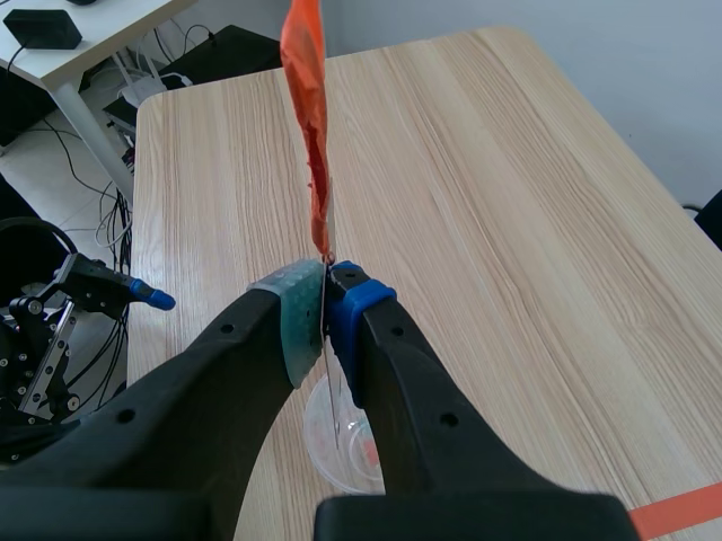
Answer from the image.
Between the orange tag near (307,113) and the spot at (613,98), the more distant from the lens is the spot at (613,98).
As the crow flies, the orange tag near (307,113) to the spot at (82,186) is 186.3 cm.
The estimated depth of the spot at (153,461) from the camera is 6.1 cm.
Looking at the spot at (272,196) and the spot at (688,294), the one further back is the spot at (272,196).
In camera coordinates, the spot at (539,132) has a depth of 55.2 cm.
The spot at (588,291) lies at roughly 42.8 cm from the camera.
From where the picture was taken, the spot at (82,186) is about 161.7 cm away.
